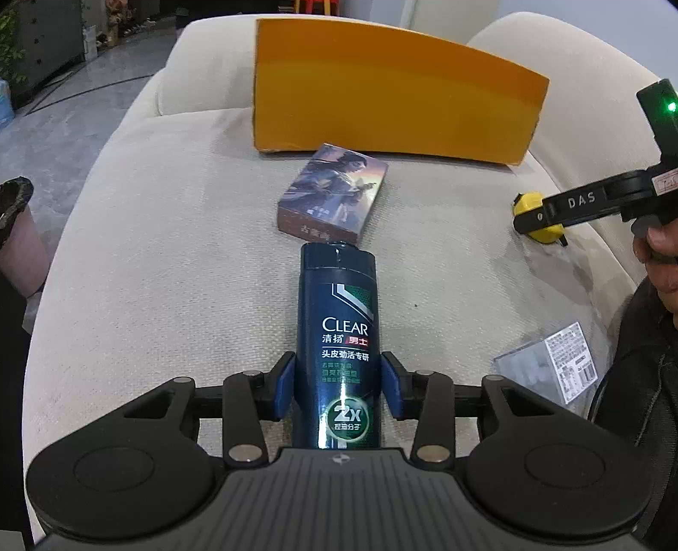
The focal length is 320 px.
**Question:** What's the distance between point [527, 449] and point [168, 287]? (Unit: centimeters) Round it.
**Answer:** Roughly 19 centimeters.

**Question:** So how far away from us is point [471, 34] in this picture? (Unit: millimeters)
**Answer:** 1518 millimeters.

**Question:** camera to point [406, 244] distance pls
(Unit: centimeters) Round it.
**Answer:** 22 centimeters, roughly.

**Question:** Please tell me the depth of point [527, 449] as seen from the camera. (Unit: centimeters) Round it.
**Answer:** 5 centimeters, roughly.

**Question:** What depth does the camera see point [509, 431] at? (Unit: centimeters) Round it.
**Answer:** The camera is 6 centimeters from point [509, 431].

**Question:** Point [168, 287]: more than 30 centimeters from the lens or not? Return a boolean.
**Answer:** False

